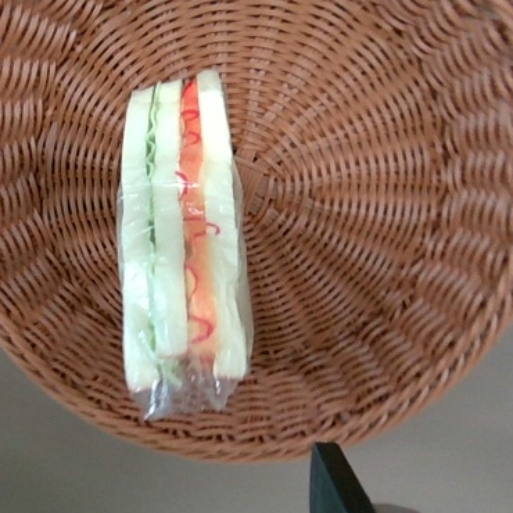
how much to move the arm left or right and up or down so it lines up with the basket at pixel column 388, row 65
Roughly 4.3 inches right and 5.5 inches up.

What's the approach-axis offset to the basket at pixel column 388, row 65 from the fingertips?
About 5.0 inches.

